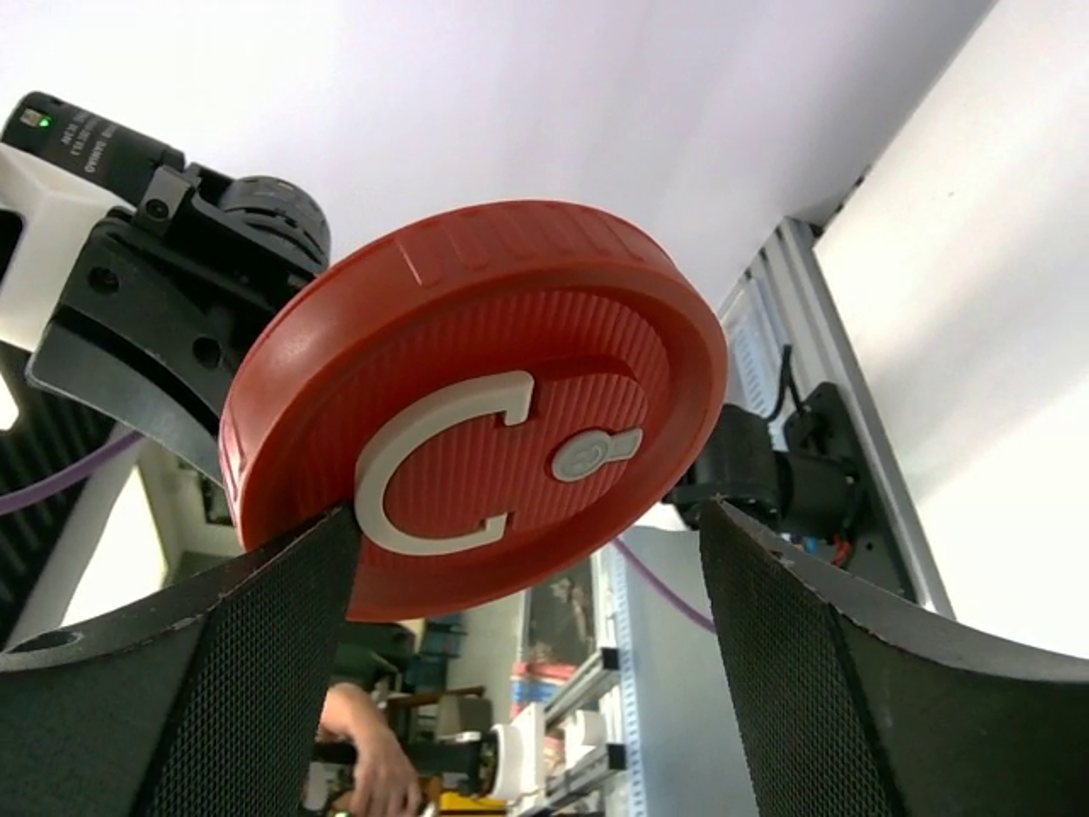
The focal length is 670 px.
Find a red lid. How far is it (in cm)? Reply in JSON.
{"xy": [519, 358], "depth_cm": 13.1}
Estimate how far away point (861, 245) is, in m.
0.549
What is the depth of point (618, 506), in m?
0.183
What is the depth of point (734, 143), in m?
0.600
